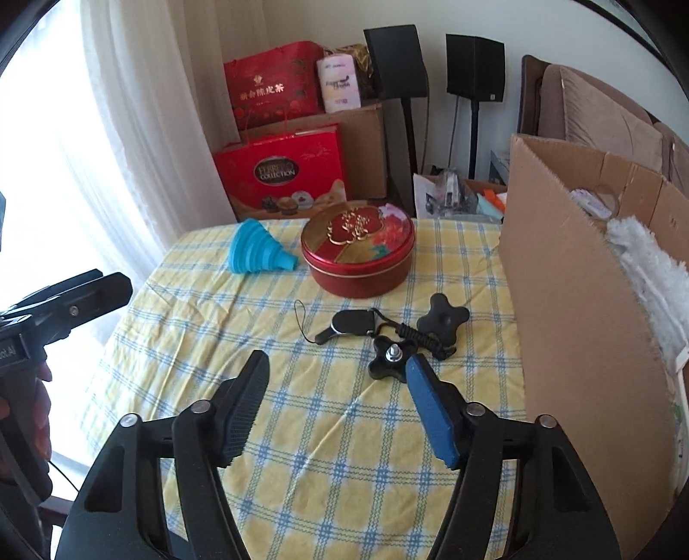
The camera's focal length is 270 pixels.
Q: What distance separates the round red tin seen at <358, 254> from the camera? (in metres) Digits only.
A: 0.227
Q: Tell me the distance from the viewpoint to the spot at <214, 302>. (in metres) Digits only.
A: 0.283
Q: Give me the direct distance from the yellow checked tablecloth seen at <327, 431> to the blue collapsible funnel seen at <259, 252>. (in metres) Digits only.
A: 0.194
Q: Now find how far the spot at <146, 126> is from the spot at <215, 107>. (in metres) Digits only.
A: 0.256
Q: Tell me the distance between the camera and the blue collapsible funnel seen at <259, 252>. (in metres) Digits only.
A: 0.280
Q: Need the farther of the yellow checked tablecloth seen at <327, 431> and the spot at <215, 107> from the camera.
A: spot at <215, 107>
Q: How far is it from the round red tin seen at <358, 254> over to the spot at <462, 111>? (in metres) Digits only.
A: 0.878
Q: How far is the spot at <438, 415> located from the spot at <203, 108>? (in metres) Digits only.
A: 0.734
